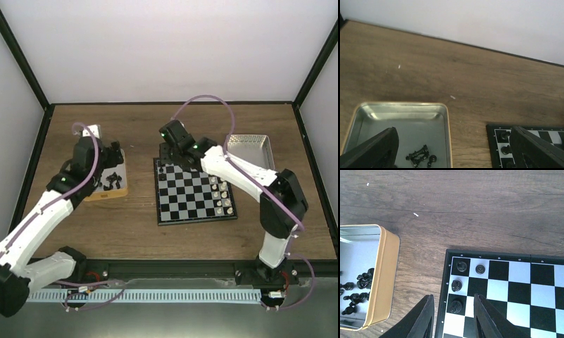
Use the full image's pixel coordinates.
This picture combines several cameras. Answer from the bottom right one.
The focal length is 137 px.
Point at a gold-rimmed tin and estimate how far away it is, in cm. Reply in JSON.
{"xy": [387, 271], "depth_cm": 25.6}
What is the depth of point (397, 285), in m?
0.276
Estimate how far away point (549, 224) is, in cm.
23.6
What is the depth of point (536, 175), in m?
0.261
